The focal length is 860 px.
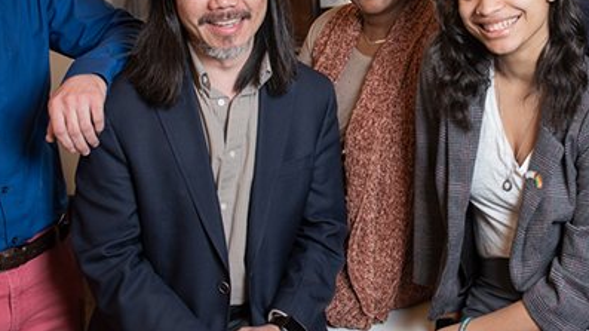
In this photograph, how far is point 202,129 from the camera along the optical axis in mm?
1686

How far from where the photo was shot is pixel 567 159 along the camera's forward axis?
64.1 inches

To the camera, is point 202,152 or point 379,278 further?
point 379,278

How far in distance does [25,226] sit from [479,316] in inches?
38.0

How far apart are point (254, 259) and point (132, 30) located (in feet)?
1.87

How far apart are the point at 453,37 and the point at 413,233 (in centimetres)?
48

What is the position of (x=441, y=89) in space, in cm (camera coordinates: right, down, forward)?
(30, -15, 175)

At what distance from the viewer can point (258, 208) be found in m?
1.71

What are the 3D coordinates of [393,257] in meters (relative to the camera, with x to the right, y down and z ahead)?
(0.23, 0.21, 2.01)

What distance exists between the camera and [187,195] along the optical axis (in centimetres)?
166

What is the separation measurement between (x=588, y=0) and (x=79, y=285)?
1.33m

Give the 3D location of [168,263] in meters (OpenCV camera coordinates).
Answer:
(-0.25, 0.19, 1.73)

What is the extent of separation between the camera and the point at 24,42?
1.83m

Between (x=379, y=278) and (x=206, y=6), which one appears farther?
(x=379, y=278)

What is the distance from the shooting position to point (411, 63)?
1973 mm

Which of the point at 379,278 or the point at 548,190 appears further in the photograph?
the point at 379,278

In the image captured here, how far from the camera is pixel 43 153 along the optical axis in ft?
6.17

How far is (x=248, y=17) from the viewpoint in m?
1.68

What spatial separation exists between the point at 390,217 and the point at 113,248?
64 cm

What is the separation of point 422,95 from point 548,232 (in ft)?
1.28

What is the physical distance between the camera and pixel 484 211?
5.84 ft
